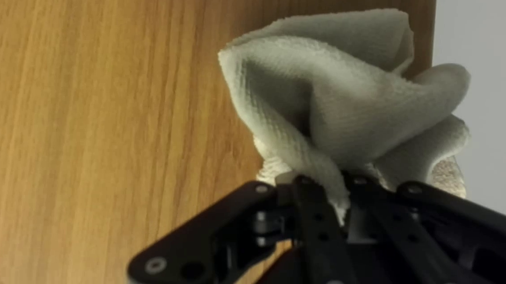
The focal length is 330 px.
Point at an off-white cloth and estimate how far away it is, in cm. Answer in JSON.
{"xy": [337, 116], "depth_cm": 13.4}
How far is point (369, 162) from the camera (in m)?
0.142
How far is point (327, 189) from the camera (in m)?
0.125
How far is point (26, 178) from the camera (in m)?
0.177
